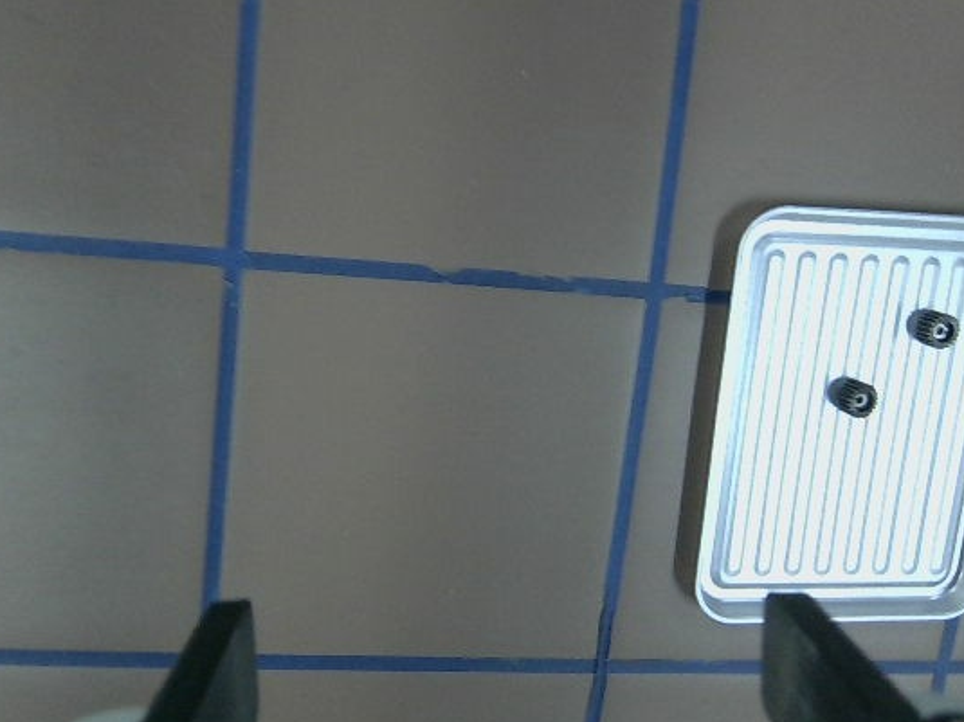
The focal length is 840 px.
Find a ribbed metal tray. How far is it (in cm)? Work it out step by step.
Position in the image: (853, 506)
Edge pixels: (844, 618), (880, 213)
Apparent span = sqrt((880 - 844)^2 + (618 - 213)^2) = 407 px
Real span ≈ 24.7 cm
Depth = focal length * real span / apparent span = 840 * 24.7 / 407 = 51.0 cm
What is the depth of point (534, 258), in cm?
45.2
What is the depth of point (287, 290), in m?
0.443
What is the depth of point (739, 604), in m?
0.501
